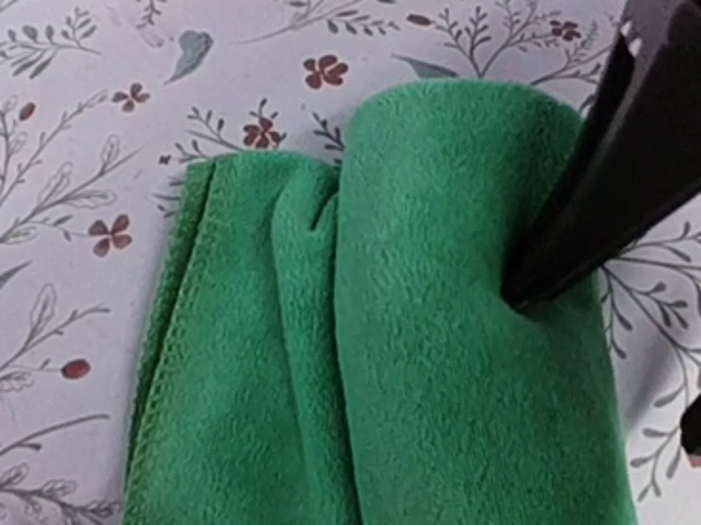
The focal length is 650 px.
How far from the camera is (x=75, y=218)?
0.19 m

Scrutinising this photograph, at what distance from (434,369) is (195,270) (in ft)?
0.24

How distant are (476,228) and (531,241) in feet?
0.04

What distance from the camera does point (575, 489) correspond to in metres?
0.11

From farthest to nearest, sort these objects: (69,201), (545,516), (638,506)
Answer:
(69,201)
(638,506)
(545,516)

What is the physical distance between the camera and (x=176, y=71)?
0.723ft

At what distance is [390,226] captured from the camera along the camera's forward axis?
13.7cm

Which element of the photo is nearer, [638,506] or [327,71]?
[638,506]

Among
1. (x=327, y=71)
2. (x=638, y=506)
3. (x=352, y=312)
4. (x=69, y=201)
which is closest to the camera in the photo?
(x=352, y=312)

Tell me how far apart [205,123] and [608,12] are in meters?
0.18

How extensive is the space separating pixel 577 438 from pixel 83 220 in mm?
152

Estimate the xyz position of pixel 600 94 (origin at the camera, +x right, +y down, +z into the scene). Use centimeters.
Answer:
(5.3, -3.7, 12.9)

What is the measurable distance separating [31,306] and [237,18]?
130 mm

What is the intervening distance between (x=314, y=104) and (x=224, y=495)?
0.433ft

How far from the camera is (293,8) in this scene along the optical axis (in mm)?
240

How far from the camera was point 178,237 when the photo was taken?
173 millimetres

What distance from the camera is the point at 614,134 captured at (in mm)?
95

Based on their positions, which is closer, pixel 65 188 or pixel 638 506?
pixel 638 506

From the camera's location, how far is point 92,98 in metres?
0.21

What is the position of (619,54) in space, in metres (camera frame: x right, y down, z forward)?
(0.056, -0.045, 0.126)

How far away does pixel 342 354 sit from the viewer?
13.9cm

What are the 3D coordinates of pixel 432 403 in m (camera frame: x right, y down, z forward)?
(0.015, 0.026, 0.119)

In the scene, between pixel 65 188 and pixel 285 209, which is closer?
pixel 285 209
